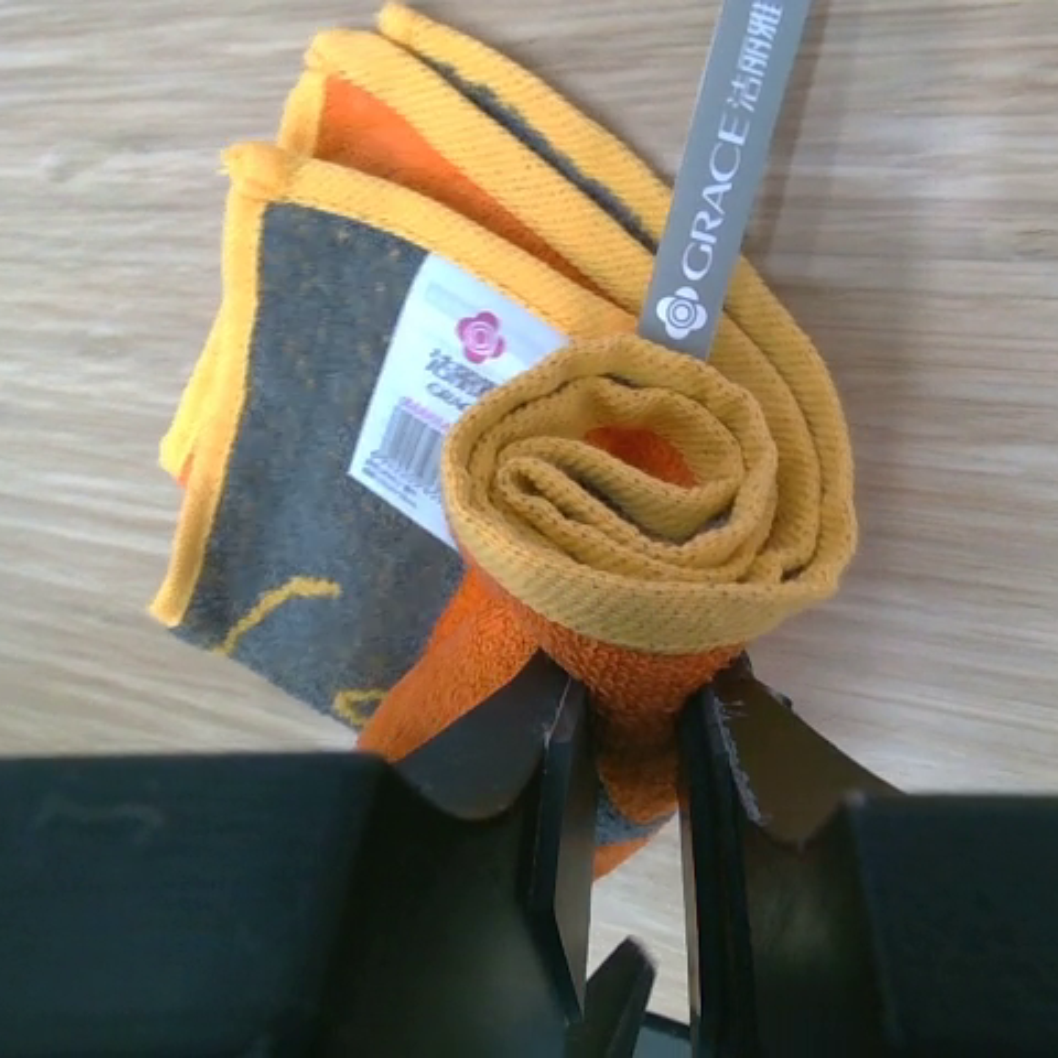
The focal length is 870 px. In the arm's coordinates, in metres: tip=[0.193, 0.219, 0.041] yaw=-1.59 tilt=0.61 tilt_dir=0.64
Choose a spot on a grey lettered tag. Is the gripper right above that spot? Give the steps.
Grey lettered tag: pixel (748, 104)
Going straight down, the gripper lands at: (699, 564)
Offset right in the picture ≈ 0.010 m
Offset up in the picture ≈ 0.083 m
Picture right, in the arm's axes = (cos(yaw), sin(yaw)) = (cos(-1.59), sin(-1.59)) = (-0.019, -1.000)
Picture up, in the arm's axes = (-sin(yaw), cos(yaw)) = (1.000, -0.019)
Move = offset right · picture right + offset up · picture up = 0.010 · (-0.019, -1.000) + 0.083 · (1.000, -0.019) = (0.083, -0.012) m
New position = tip + move = (0.193, 0.219) + (0.083, -0.012) = (0.276, 0.207) m
Length of the move = √(0.083² + (-0.012)²) = 0.084 m
Lined up (within 0.02 m)? 0.084 ≥ 0.02, so no
